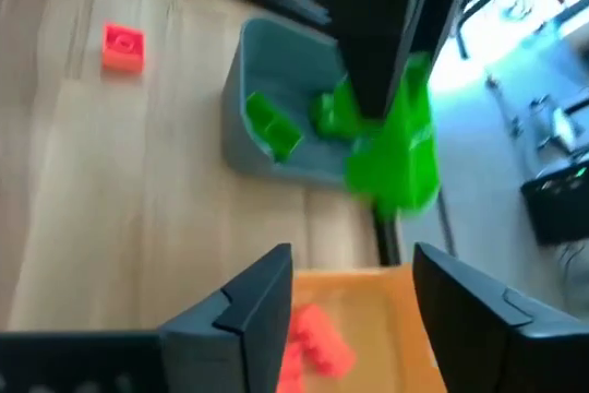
tell me up or down in the wrist image to point at the orange bin @ (349, 295) Answer: down
From the camera, how far is the orange bin @ (349, 295), in cm? Answer: about 36.4 cm
